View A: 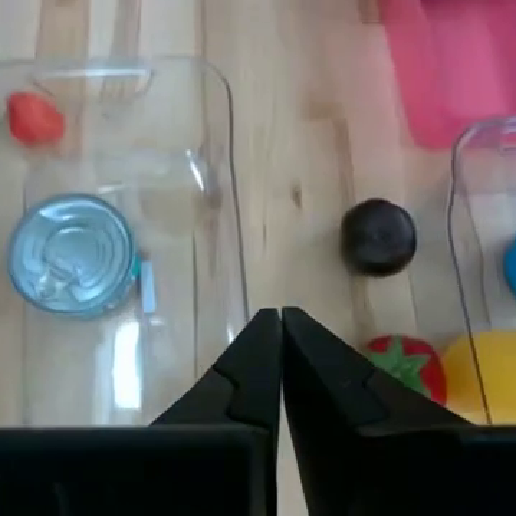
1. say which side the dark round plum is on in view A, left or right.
right
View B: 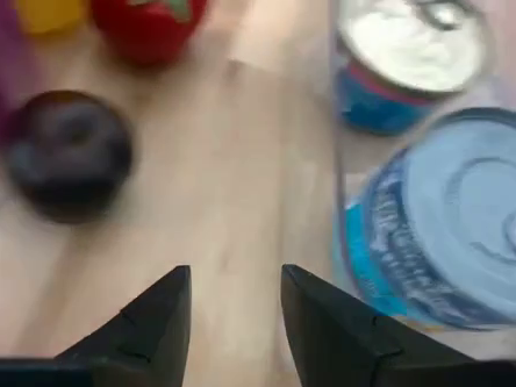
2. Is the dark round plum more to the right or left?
left
